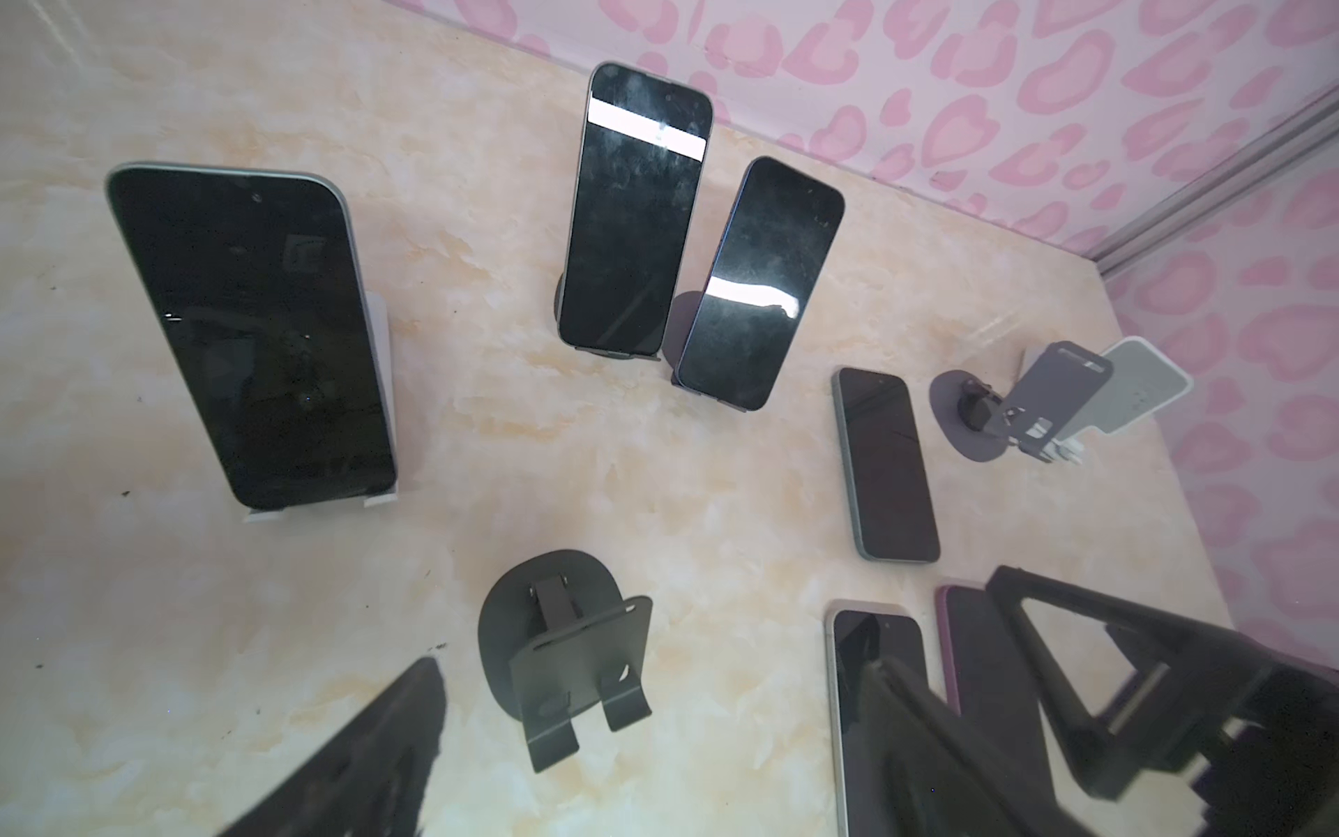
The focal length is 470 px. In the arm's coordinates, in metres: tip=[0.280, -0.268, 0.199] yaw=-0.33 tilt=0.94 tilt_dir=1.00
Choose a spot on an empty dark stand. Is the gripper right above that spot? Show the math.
Empty dark stand: pixel (565, 653)
Spot straight below the gripper: (563, 673)
Offset right in the picture ~ 0.000 m
Offset up in the picture ~ 0.007 m
Picture right, in the arm's axes = (cos(yaw), sin(yaw)) = (cos(-0.33), sin(-0.33)) = (0.946, -0.324)
Picture up, in the arm's axes = (-sin(yaw), cos(yaw)) = (0.324, 0.946)
Move = offset right * picture right + offset up * picture up = 0.000 * (0.946, -0.324) + 0.007 * (0.324, 0.946) = (0.002, 0.007) m
New position = tip + move = (0.280, -0.268) + (0.002, 0.007) = (0.282, -0.261) m
Distance to move = sqrt(0.002**2 + 0.007**2) = 0.007 m
Lined up (within 0.02 m)? 0.007 < 0.02, so yes
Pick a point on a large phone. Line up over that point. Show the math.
Large phone: pixel (246, 333)
Spot straight below the gripper: (563, 673)
Offset right in the picture ~ -0.140 m
Offset up in the picture ~ 0.120 m
Picture right, in the arm's axes = (cos(yaw), sin(yaw)) = (cos(-0.33), sin(-0.33)) = (0.946, -0.324)
Picture up, in the arm's axes = (-sin(yaw), cos(yaw)) = (0.324, 0.946)
Move = offset right * picture right + offset up * picture up = -0.140 * (0.946, -0.324) + 0.120 * (0.324, 0.946) = (-0.094, 0.159) m
New position = tip + move = (0.280, -0.268) + (-0.094, 0.159) = (0.186, -0.109) m
Distance to move = sqrt((-0.094)**2 + 0.159**2) = 0.185 m
Lined up already (within 0.02 m)? 0.185 >= 0.02, so no
